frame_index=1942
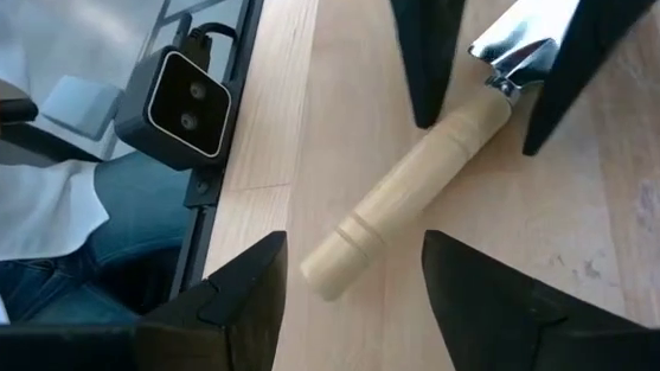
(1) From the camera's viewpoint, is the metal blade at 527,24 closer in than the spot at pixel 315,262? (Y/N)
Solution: N
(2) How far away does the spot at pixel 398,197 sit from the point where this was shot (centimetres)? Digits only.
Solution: 13.2
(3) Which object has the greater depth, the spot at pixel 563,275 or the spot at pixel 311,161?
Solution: spot at pixel 311,161
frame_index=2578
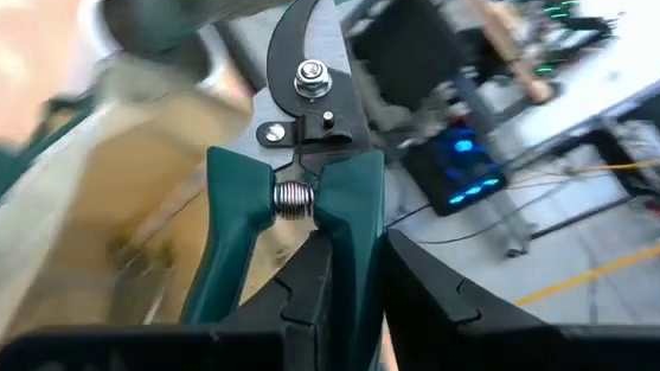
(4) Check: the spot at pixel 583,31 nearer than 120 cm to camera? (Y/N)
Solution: N
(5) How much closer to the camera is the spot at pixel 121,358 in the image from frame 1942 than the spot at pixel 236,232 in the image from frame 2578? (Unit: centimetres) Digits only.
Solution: 6.4
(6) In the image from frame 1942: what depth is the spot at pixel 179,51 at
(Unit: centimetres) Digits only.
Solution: 18.3
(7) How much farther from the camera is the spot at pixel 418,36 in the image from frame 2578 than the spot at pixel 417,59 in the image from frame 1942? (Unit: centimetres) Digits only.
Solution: 186.1
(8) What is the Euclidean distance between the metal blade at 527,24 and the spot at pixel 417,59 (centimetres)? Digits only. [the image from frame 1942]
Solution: 5.6
